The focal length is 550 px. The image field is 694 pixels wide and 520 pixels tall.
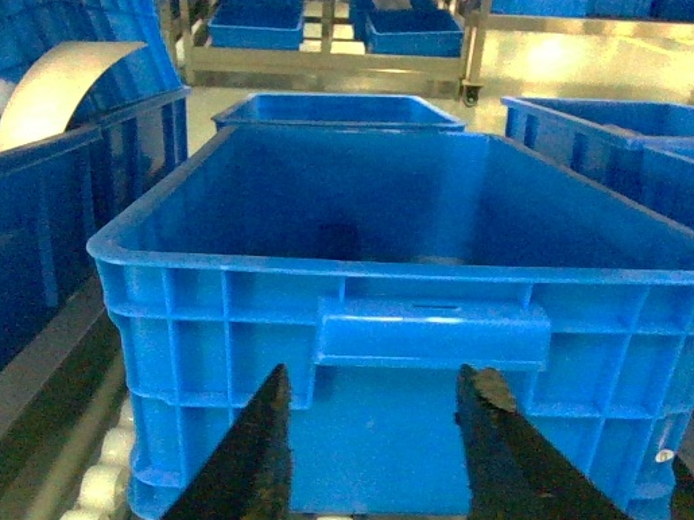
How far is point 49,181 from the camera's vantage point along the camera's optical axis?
0.494 metres

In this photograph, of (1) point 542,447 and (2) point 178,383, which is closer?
(1) point 542,447

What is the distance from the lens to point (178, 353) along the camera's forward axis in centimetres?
25.5

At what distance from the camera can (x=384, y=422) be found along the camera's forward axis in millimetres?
280

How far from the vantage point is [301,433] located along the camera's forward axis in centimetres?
28.3

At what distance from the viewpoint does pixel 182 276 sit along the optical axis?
240 mm

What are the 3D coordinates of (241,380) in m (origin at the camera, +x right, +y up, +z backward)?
(-0.051, -0.059, -0.265)

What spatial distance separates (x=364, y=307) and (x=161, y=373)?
0.107m

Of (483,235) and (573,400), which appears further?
(483,235)

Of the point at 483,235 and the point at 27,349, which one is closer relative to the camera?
the point at 27,349

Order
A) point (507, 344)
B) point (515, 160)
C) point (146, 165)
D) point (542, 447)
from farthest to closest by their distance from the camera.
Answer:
point (146, 165) > point (515, 160) > point (507, 344) > point (542, 447)

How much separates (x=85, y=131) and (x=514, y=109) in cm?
74.8

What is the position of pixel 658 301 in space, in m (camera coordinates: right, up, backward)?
(0.141, -0.019, -0.252)

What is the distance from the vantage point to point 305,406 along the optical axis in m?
0.267

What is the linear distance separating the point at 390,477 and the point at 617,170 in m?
0.525

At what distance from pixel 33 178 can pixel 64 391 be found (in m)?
0.188

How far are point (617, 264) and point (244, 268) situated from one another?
259 millimetres

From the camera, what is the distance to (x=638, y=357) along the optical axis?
0.870 ft

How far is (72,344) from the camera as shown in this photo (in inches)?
16.99

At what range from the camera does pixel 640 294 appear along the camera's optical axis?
248 millimetres

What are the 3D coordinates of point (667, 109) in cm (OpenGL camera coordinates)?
(62.0, 29.2, -107.5)

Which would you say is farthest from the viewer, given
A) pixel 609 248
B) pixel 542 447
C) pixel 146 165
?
pixel 146 165

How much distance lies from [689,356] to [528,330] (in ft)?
0.310
